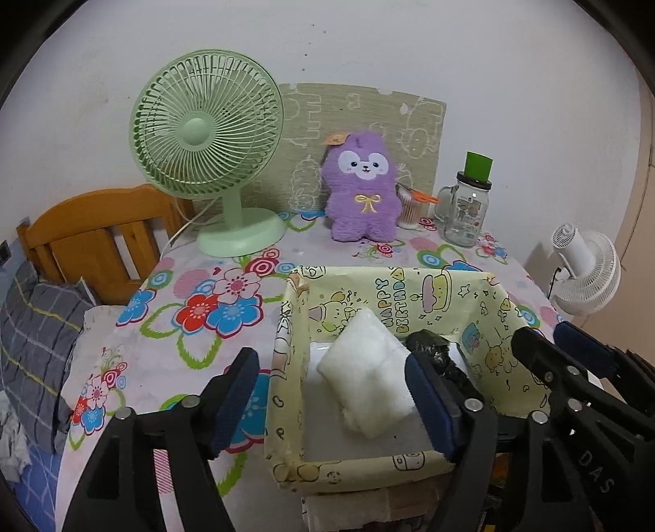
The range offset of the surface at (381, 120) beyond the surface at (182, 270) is 7cm.
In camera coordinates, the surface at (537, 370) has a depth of 9cm.
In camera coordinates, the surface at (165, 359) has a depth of 23cm.
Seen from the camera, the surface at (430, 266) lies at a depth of 39cm.
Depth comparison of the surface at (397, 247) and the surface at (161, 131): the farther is the surface at (397, 247).
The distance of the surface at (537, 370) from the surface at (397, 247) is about 37cm.
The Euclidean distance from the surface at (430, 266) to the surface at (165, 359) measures 40cm.
